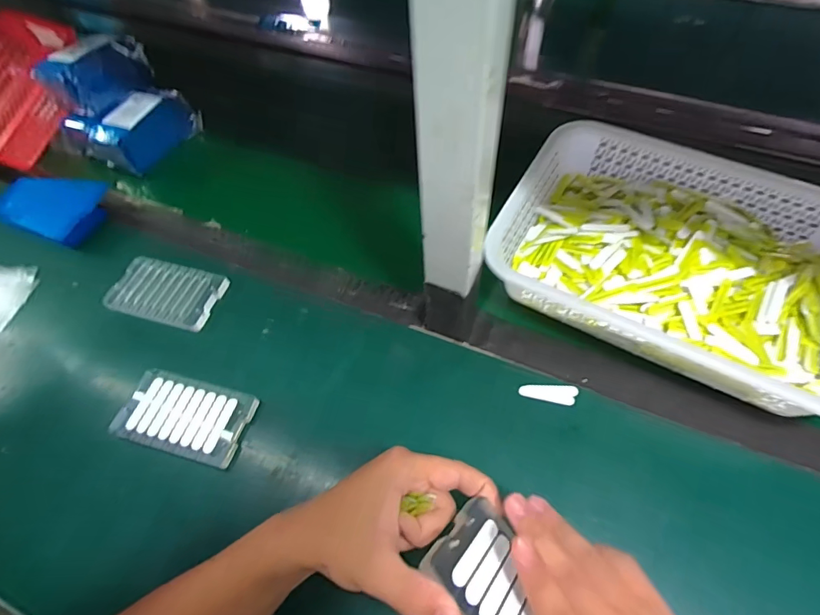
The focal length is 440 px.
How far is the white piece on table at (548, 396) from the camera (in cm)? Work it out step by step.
Opposite edges: (518, 388), (576, 396)
Actual span ≈ 5.7 cm
Span in pixels = √((576 − 518)² + (396 − 388)²) = 59 px
Depth = focal length × actual span ÷ span in pixels = 440 × 5.7 ÷ 59 = 42.5 cm
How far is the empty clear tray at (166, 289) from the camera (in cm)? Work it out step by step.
Opposite edges: (103, 304), (229, 280)
Actual span ≈ 14.7 cm
Span in pixels = √((229 − 103)² + (304 − 280)²) = 128 px
Depth = focal length × actual span ÷ span in pixels = 440 × 14.7 ÷ 128 = 50.5 cm
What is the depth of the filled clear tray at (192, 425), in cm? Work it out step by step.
Opposite edges: (121, 408), (239, 444)
Actual span ≈ 11.9 cm
Span in pixels = √((239 − 121)² + (444 − 408)²) = 123 px
Depth = focal length × actual span ÷ span in pixels = 440 × 11.9 ÷ 123 = 42.6 cm
